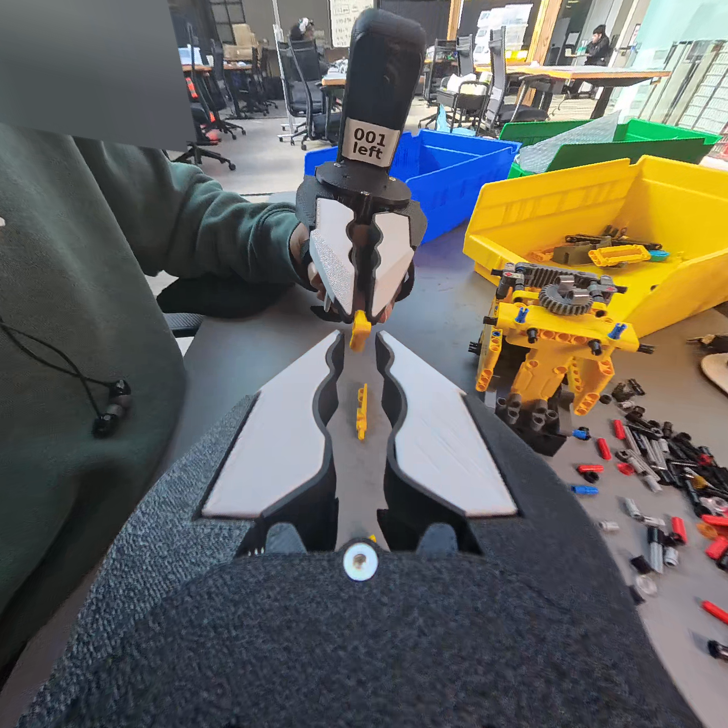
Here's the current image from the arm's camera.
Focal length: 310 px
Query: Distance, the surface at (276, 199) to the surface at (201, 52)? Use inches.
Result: It's about 195.7 in.
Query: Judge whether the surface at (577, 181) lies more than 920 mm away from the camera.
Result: no
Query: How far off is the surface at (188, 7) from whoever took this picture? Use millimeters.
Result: Roughly 4201 mm.
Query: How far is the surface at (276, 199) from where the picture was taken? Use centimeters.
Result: I'd estimate 63.7 cm.
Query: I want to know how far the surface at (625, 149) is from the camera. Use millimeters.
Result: Approximately 498 mm.
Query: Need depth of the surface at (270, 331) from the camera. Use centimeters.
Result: The depth is 33.3 cm.
